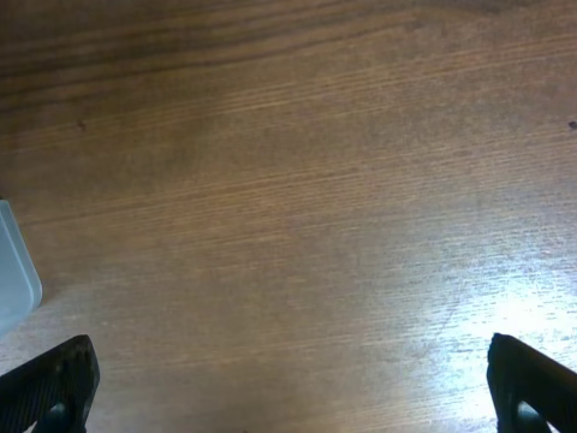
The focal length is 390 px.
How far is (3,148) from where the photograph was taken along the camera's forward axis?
23.3cm

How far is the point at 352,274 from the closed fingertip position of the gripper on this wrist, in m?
0.149

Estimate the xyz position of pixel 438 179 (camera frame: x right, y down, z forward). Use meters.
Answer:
(0.087, -0.021, 0.229)

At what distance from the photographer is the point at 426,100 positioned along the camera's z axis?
0.223 meters

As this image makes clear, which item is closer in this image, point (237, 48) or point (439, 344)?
point (237, 48)

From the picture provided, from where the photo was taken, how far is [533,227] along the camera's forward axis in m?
0.231

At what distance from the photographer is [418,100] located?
0.730 feet

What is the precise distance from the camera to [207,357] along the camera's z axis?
24.9cm

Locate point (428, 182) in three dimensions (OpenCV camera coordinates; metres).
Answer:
(0.082, -0.020, 0.229)

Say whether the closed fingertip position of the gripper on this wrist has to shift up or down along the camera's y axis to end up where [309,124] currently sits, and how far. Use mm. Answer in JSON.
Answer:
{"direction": "up", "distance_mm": 88}

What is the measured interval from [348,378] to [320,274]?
70 millimetres

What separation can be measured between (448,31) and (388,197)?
98mm

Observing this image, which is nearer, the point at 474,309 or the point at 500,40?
the point at 500,40

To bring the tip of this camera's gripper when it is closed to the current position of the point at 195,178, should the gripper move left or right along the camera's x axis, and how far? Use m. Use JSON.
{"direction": "left", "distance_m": 0.054}

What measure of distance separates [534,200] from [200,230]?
19.9 centimetres

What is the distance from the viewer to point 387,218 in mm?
233

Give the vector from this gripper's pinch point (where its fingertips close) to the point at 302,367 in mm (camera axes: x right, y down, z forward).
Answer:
(10, 61, 153)

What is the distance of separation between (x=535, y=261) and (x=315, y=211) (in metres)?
0.135

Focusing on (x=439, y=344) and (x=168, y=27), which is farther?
(x=439, y=344)

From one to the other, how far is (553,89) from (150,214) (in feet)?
0.802

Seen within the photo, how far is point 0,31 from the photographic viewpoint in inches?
8.80

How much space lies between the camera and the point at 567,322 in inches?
9.38

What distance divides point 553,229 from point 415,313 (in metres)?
0.095

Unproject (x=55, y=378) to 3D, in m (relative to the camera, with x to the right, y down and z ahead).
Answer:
(-0.048, 0.033, 0.079)

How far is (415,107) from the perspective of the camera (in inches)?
8.79
